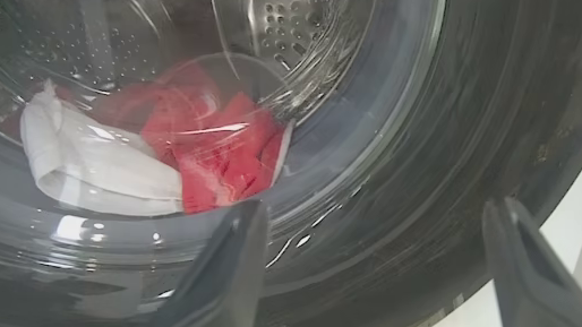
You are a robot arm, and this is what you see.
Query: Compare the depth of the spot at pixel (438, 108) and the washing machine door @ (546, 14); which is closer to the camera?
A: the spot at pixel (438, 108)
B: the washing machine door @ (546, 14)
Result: B
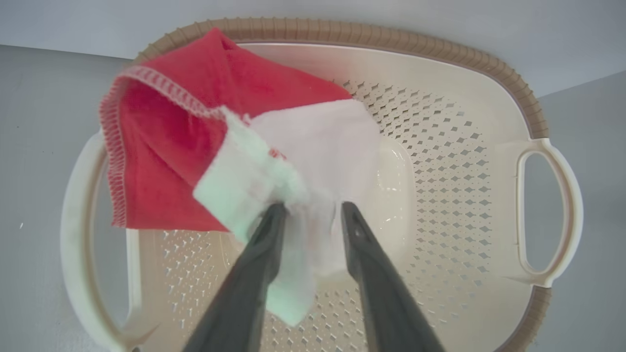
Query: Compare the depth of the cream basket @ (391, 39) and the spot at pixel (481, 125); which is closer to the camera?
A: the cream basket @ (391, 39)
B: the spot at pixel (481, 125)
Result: A
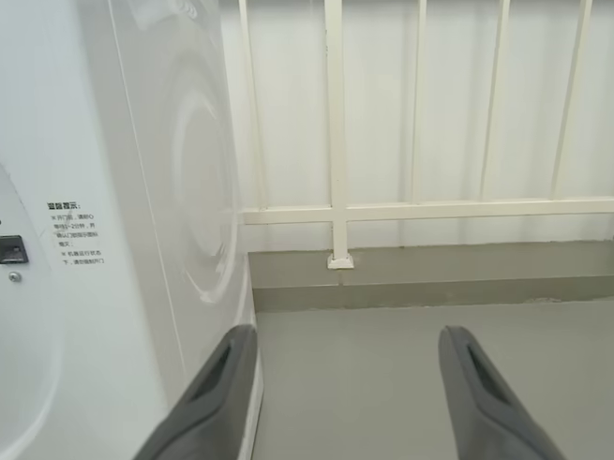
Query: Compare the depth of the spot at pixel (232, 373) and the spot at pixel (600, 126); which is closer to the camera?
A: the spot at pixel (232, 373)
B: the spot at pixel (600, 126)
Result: A
